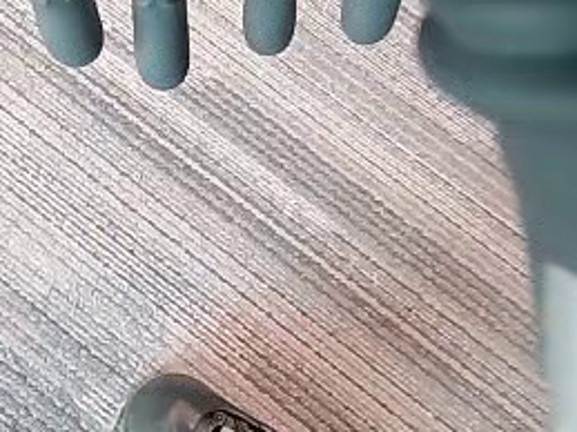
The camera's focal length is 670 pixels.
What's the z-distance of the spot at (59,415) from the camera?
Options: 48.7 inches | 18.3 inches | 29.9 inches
18.3 inches

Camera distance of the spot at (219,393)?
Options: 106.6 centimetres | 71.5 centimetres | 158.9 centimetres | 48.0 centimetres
48.0 centimetres

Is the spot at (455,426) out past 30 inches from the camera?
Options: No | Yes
No

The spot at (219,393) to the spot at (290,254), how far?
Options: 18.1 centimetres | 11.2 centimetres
11.2 centimetres

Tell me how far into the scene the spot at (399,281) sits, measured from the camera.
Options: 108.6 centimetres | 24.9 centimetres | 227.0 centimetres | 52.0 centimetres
52.0 centimetres

